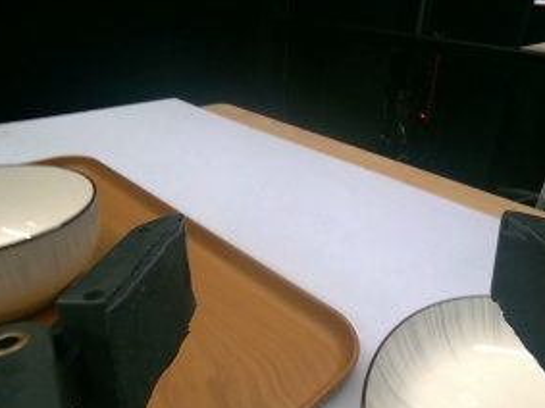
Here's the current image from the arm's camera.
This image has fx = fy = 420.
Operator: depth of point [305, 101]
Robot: Close to 1.74 m.
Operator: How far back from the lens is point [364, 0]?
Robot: Approximately 1.51 m.
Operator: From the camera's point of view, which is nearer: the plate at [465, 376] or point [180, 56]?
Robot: the plate at [465, 376]
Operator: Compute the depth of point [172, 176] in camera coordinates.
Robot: Roughly 0.45 m.
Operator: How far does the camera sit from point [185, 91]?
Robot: Approximately 1.31 m.
